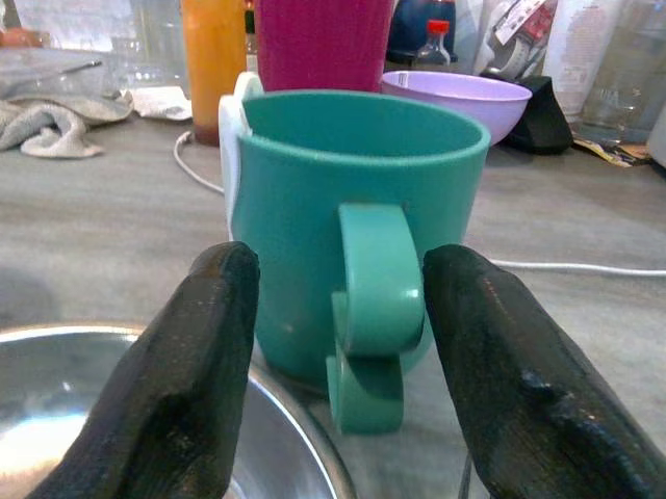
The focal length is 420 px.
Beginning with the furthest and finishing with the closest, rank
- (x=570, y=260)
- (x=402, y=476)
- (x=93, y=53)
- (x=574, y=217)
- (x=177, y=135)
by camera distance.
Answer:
(x=93, y=53), (x=177, y=135), (x=574, y=217), (x=570, y=260), (x=402, y=476)

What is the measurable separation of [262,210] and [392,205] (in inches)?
1.52

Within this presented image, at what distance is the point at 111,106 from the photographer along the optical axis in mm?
448

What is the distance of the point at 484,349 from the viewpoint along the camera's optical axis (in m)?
0.068

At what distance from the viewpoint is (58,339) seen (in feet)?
0.444

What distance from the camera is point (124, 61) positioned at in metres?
0.609

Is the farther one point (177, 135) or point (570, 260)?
point (177, 135)

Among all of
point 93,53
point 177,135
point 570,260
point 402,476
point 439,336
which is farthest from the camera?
point 93,53

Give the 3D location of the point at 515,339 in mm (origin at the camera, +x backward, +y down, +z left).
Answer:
(-62, 14, -27)

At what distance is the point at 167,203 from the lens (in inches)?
11.48

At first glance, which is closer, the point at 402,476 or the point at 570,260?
the point at 402,476

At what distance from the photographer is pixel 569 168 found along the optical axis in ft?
1.320

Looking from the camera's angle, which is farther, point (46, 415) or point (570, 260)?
point (570, 260)

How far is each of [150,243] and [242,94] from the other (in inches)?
4.83

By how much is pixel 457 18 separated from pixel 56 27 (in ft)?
1.832

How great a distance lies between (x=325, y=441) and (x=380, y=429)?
0.077 feet

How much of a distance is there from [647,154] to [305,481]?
0.498 m

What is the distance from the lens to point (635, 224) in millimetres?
303

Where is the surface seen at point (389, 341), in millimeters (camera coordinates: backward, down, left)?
(-84, 19, -12)

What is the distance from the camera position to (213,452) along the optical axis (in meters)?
0.063

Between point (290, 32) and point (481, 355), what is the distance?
0.864 ft

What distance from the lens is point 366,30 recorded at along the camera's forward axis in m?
0.281

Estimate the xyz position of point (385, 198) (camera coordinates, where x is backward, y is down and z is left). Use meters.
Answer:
(-0.112, -0.013, -0.015)
